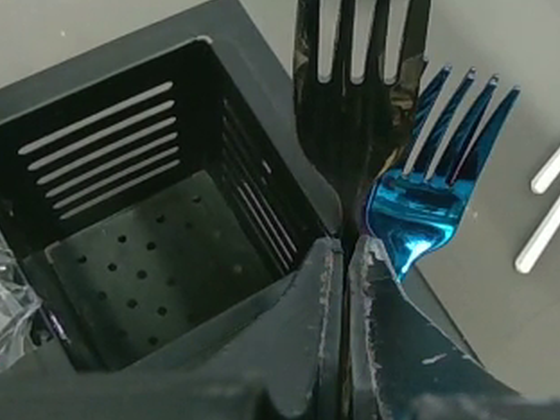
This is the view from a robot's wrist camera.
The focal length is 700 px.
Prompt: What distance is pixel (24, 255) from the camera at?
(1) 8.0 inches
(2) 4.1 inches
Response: 1

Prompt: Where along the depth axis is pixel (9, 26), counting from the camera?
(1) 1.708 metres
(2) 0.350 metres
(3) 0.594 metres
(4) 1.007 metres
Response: 2

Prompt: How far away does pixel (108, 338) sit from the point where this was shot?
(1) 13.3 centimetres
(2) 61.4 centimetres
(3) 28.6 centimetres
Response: 3

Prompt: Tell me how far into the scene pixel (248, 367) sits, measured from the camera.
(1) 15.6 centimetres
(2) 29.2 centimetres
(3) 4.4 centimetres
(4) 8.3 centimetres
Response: 4

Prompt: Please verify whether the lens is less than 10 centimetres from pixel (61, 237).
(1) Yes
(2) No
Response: 2

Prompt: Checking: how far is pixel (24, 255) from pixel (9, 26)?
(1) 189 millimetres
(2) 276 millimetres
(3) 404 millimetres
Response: 1

